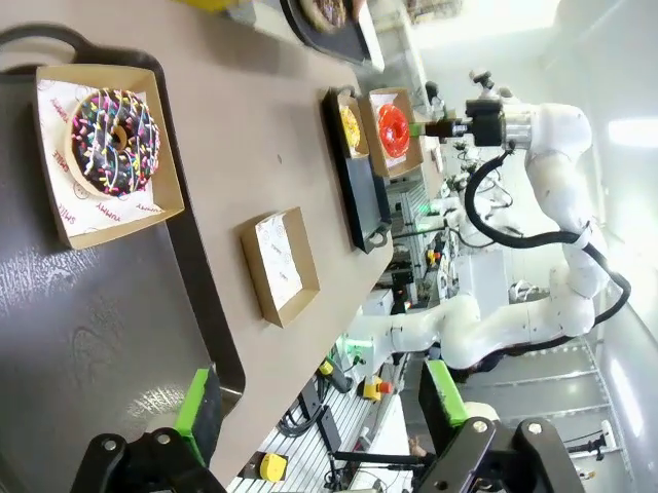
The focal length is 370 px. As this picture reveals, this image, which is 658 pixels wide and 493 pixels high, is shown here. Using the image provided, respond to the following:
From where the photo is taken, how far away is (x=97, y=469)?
0.07m

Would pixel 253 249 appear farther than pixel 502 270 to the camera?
No

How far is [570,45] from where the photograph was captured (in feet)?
9.56

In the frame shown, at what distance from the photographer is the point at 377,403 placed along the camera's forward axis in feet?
4.12

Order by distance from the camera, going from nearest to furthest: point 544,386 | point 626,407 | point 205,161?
point 205,161, point 626,407, point 544,386

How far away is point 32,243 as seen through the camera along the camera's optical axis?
8.64 inches

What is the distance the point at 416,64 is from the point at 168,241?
3.83 metres

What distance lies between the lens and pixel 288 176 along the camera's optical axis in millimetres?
601

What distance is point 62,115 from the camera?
0.780 ft

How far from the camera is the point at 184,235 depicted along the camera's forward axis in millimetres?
358

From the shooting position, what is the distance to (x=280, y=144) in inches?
23.06

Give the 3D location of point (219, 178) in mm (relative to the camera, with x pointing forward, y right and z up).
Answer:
(443, -135, 91)

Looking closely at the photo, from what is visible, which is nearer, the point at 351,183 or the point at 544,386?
the point at 351,183

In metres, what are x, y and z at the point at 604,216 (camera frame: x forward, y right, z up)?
(3.017, 2.771, 0.355)

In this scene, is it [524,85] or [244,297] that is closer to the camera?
[244,297]

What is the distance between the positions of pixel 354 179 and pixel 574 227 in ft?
1.66

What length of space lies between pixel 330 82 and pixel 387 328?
68.5 cm

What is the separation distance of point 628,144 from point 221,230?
130.84 inches

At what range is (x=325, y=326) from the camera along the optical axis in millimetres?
658

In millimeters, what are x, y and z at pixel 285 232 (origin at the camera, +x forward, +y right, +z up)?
(573, -67, 29)

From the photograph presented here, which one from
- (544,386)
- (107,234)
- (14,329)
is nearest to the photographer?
(14,329)

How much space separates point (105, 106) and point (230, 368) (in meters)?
0.30

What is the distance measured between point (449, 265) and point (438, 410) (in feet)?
9.31
